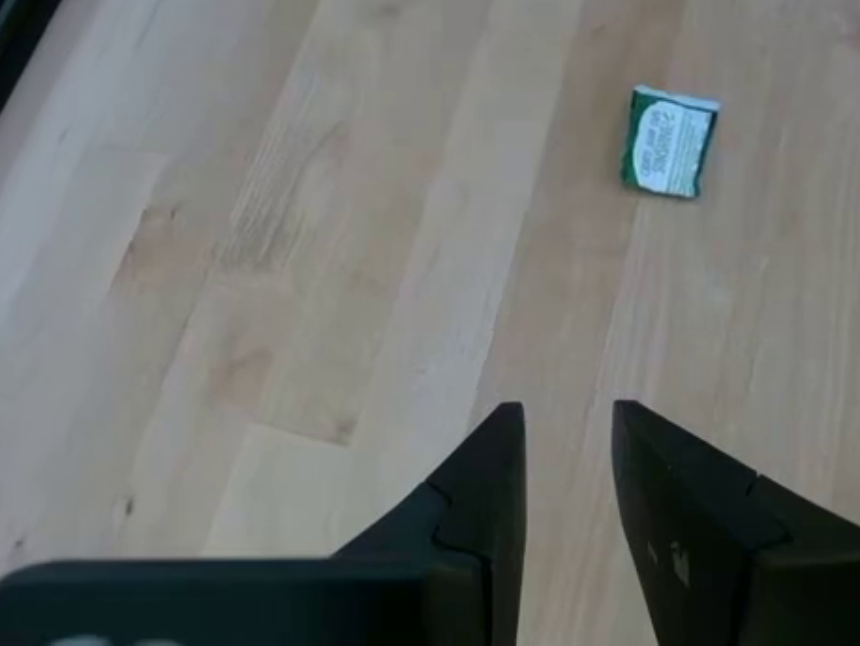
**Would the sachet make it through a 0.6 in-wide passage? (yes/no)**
No

